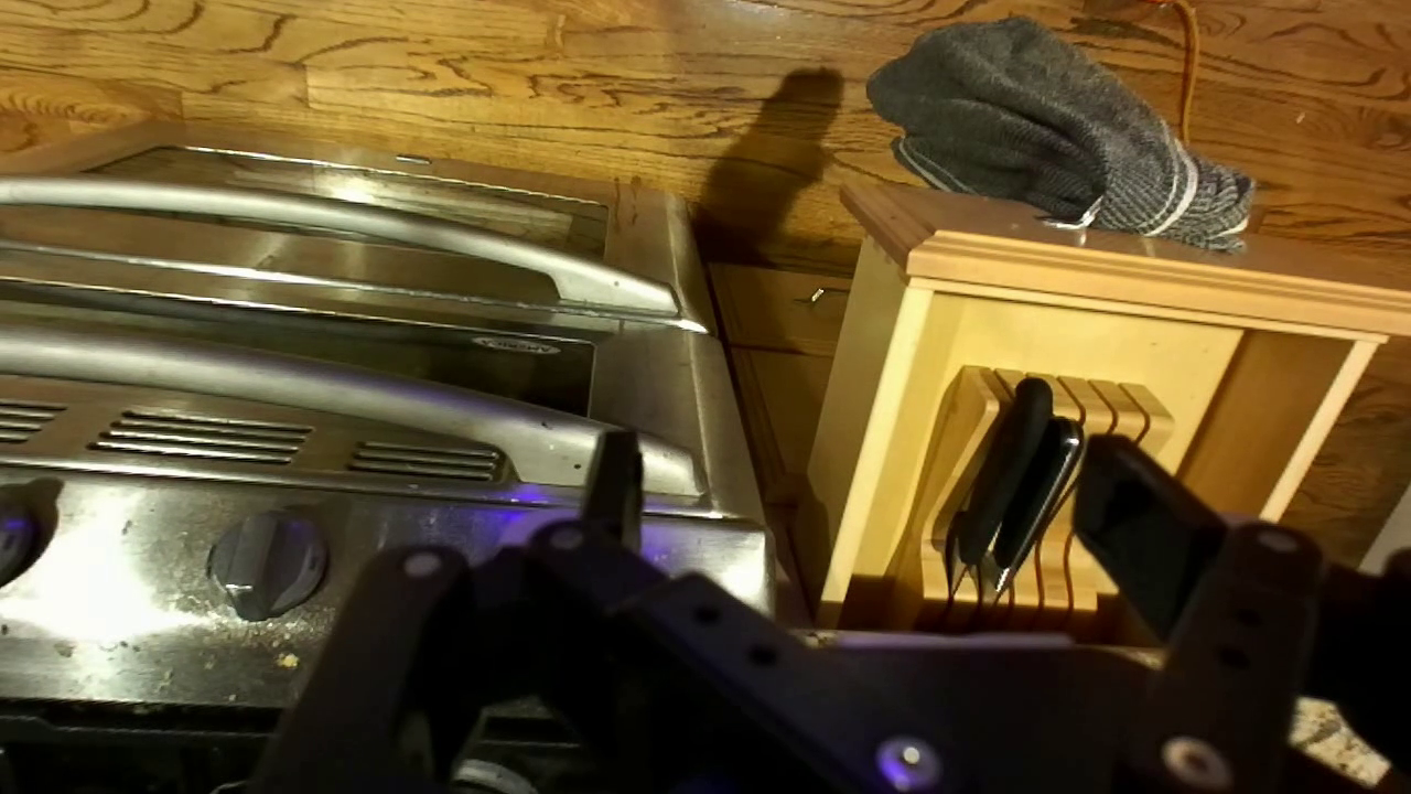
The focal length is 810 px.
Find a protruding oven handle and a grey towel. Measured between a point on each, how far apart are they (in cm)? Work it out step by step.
Protruding oven handle: at (590, 282), depth ≈ 71.3 cm
Grey towel: at (1026, 125), depth ≈ 53.3 cm
Gap in the image plane ≈ 32.4 cm
Depth gap = 71.3 - 53.3 = 18.0 cm
Distance = √(gap in the image plane² + depth gap²) = √(32.4² + 18.0²) = 37.1 cm
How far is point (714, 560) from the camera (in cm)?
43.9
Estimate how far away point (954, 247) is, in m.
0.398
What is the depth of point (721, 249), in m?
1.292
